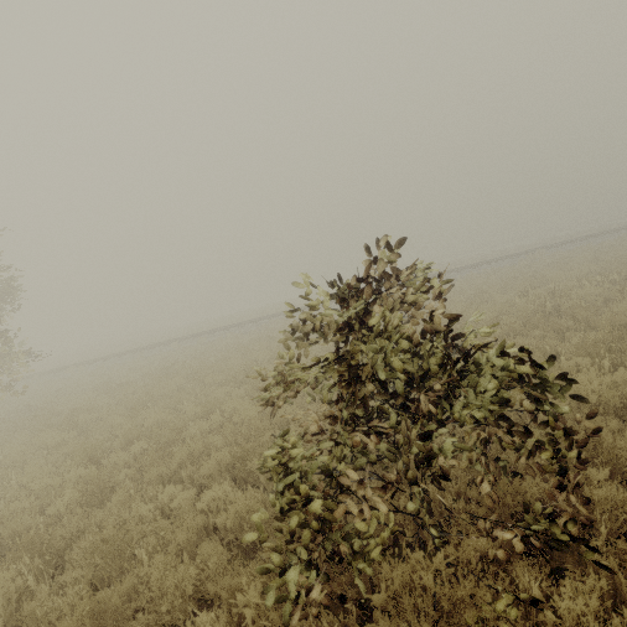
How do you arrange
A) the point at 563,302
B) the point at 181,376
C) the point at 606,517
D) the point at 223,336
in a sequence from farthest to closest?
1. the point at 223,336
2. the point at 181,376
3. the point at 563,302
4. the point at 606,517

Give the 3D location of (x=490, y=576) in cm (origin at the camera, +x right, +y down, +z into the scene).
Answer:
(130, 194, 299)

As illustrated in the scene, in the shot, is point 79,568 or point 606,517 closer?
point 606,517

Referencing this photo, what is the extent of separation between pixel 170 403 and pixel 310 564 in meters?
9.24

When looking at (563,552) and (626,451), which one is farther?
(626,451)

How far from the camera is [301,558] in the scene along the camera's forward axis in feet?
10.9

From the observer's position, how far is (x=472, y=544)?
130 inches

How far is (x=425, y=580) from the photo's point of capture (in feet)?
10.0

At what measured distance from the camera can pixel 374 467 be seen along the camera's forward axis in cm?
589

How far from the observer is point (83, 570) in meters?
4.60

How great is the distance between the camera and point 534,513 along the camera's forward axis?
3.88m

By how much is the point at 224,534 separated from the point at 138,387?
1123cm

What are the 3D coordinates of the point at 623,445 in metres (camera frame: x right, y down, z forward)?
(3.32, 1.42, 4.35)

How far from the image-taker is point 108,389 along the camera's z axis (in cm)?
1587

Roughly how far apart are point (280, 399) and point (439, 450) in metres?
1.52

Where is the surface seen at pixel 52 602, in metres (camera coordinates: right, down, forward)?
(-2.88, 3.19, 4.38)

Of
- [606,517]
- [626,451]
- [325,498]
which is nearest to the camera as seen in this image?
[325,498]

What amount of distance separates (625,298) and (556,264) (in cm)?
1180

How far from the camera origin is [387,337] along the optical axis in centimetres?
277

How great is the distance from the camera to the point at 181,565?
159 inches

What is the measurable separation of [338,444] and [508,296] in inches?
564

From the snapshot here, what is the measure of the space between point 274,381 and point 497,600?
256 cm
